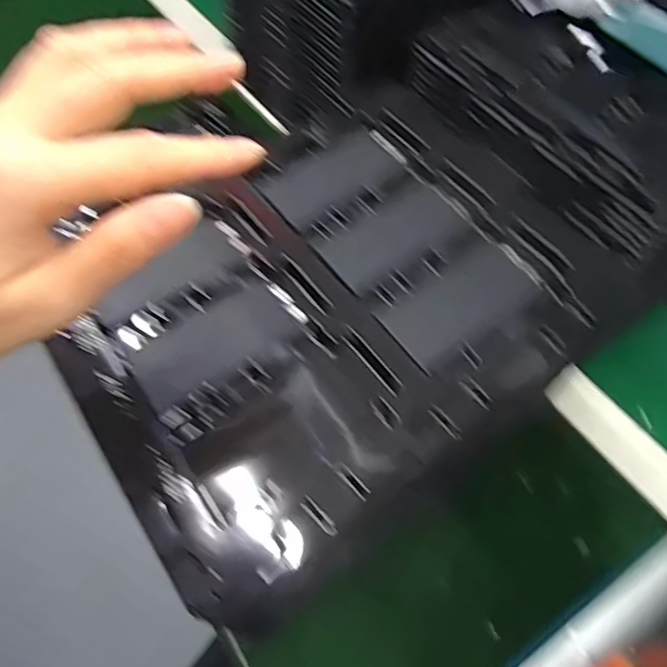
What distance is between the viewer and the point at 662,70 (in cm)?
37.6

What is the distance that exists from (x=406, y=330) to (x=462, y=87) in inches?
7.57

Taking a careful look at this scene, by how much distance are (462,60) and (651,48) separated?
0.438 ft

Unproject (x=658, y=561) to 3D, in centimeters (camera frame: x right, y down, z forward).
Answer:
(18.8, 13.1, 32.5)

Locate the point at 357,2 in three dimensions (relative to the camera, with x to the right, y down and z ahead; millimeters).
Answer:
(19, -258, 439)

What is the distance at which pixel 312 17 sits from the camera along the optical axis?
468 millimetres

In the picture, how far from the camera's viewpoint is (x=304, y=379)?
292 millimetres

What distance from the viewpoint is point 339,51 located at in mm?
463

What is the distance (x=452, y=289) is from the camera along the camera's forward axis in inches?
12.13

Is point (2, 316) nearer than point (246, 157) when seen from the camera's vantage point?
Yes

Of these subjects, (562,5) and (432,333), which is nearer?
(432,333)

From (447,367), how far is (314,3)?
13.51 inches

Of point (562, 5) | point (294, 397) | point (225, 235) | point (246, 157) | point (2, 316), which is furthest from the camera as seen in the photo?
point (562, 5)

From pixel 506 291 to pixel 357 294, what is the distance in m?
0.08

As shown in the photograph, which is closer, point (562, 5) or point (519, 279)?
point (519, 279)

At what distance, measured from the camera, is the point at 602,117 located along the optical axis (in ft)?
1.15

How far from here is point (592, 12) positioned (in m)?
0.41

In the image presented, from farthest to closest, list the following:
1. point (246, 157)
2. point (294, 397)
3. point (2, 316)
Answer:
point (294, 397) > point (246, 157) > point (2, 316)

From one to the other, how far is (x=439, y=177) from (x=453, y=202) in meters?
0.02

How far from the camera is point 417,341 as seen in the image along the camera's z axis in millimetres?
293

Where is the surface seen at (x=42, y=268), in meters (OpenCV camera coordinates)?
(-0.094, -0.021, 0.182)

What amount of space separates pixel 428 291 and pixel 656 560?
0.675ft

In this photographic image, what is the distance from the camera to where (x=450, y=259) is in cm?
31.8
